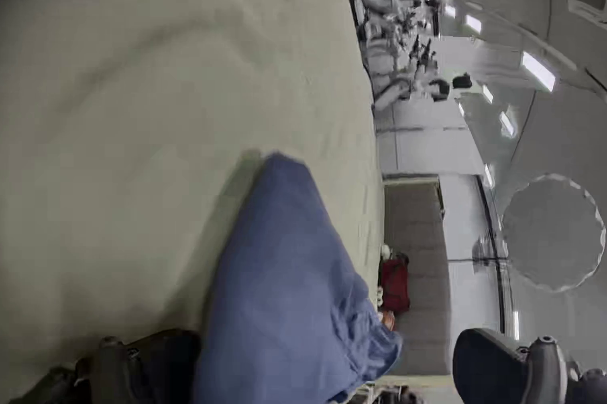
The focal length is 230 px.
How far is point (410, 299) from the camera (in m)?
1.010
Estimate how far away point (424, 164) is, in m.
2.813
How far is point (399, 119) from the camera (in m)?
3.424
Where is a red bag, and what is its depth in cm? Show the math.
Pixel: (392, 269)
Endpoints: (395, 258), (395, 314)
Size in pixels = 314 - 258 = 56 px
Physical size ≈ 25.7 cm
Distance from the camera = focal length · physical size / size in pixels = 230 · 25.7 / 56 = 105.6 cm
